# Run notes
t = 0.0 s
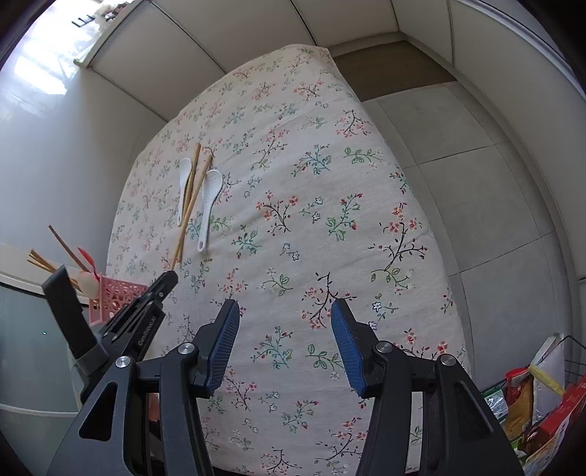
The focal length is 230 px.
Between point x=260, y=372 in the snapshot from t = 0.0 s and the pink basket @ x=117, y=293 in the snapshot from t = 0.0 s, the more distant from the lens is the pink basket @ x=117, y=293 in the snapshot from t = 0.0 s.
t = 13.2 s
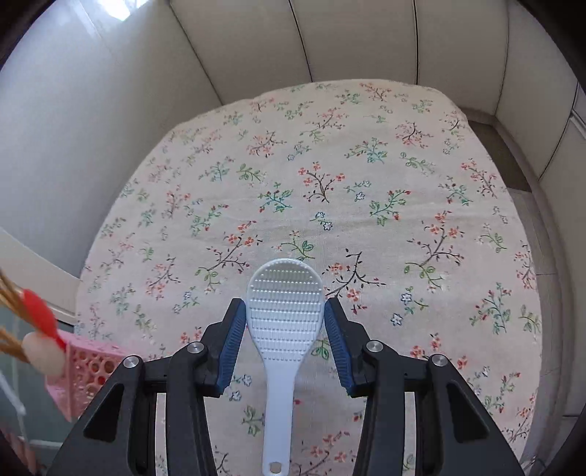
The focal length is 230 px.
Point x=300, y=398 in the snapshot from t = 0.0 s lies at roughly 0.195 m from the camera.
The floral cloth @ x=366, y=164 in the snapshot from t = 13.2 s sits 0.229 m from the camera.
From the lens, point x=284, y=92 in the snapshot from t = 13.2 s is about 0.334 m away.
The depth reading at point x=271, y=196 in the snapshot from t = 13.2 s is 0.243 m.
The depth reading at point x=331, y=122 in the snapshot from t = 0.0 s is 0.260 m.
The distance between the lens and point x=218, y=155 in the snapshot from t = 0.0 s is 0.352 m.
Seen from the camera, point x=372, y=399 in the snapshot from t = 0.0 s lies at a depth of 0.165 m.
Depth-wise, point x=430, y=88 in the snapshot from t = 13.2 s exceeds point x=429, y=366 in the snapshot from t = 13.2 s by 0.210 m.
